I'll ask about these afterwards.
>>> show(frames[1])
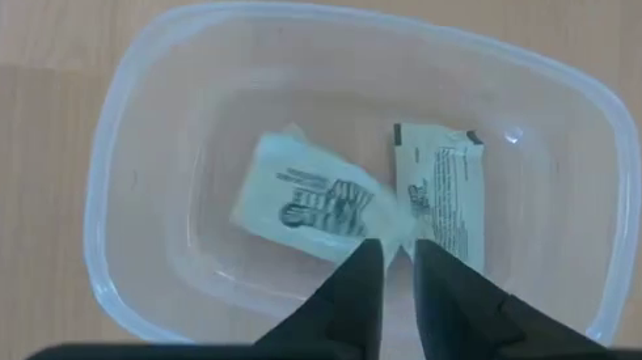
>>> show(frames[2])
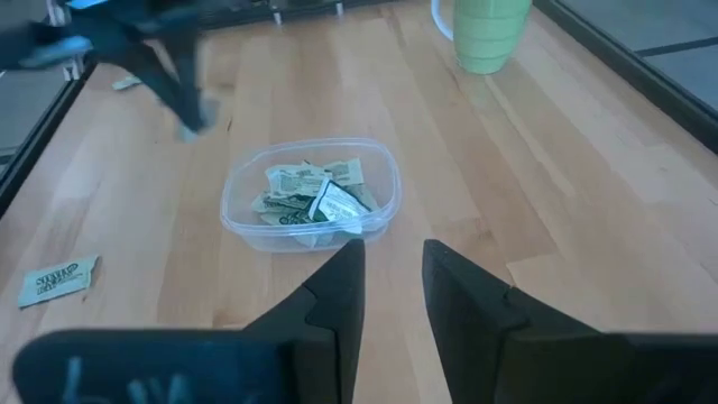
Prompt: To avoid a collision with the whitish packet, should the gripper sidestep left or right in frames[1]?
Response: Left

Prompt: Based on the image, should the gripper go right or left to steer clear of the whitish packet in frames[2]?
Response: Right

